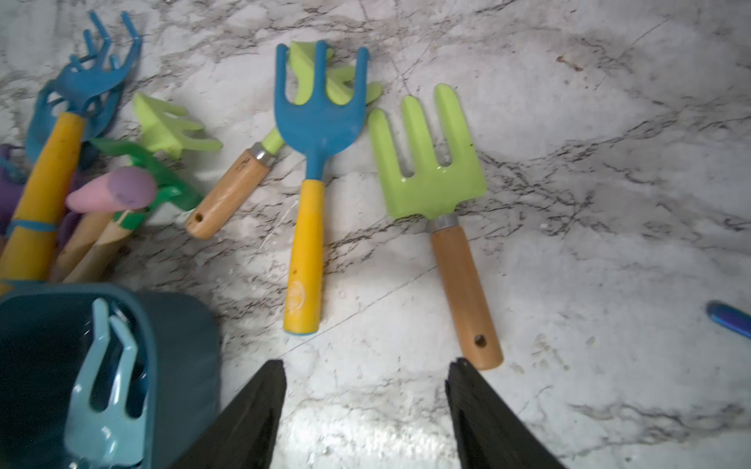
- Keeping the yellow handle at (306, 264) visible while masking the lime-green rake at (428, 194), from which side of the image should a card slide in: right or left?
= right
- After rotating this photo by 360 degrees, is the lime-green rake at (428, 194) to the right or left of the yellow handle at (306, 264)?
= right
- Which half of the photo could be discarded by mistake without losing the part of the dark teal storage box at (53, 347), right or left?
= right
